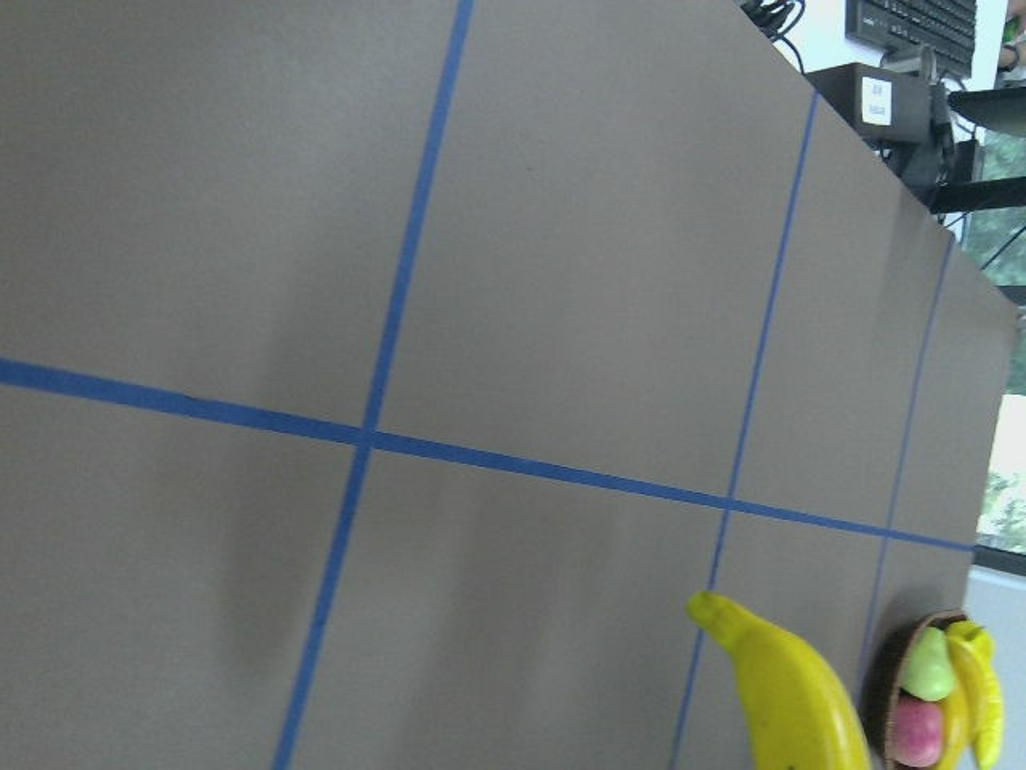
How long is the green pear?
~9.0 centimeters
Can you estimate how wide the green pear actually is?
~5.5 centimeters
